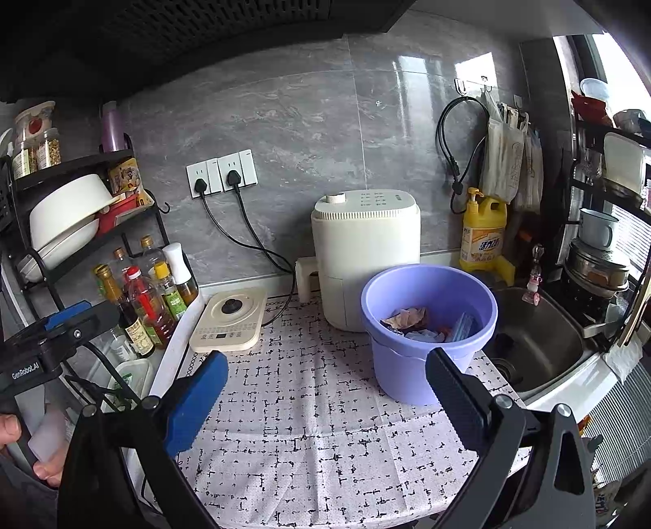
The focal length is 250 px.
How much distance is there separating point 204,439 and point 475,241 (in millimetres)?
762

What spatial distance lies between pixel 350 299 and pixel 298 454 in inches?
11.31

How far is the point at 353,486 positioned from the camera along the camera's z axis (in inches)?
9.69

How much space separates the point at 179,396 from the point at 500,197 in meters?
0.742

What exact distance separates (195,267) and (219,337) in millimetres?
256

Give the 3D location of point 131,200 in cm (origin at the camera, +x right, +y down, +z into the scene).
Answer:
(-44.5, -17.9, 42.4)

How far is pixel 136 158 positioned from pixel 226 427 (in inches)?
26.67

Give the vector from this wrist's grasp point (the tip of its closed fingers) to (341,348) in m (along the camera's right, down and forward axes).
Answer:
(0.030, 0.102, 0.354)

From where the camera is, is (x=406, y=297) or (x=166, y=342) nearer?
(x=406, y=297)

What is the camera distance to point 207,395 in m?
0.088

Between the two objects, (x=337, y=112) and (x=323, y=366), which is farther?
(x=337, y=112)

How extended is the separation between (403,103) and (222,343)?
0.699m

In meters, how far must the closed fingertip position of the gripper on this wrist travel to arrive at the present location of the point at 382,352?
0.205

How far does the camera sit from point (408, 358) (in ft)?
0.876

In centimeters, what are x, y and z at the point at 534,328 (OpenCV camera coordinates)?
(60.3, 14.2, 52.6)

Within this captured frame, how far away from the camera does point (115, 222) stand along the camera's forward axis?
364mm

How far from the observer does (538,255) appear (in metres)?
0.486

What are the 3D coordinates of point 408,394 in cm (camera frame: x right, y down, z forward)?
(12.1, 16.9, 32.3)

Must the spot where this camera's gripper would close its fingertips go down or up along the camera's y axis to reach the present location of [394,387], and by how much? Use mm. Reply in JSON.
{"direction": "down", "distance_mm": 125}

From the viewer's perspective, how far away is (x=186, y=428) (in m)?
0.068

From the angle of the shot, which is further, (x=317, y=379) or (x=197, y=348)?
(x=197, y=348)

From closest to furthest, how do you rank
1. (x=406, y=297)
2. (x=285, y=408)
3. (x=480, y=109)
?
(x=285, y=408) < (x=406, y=297) < (x=480, y=109)

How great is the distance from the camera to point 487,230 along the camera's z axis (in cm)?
56.8

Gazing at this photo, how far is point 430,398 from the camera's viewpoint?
318 millimetres

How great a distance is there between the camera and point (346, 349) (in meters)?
0.481

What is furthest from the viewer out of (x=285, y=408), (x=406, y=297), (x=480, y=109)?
(x=480, y=109)

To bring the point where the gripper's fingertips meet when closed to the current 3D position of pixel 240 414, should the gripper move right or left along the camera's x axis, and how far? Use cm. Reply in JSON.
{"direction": "left", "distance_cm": 14.7}
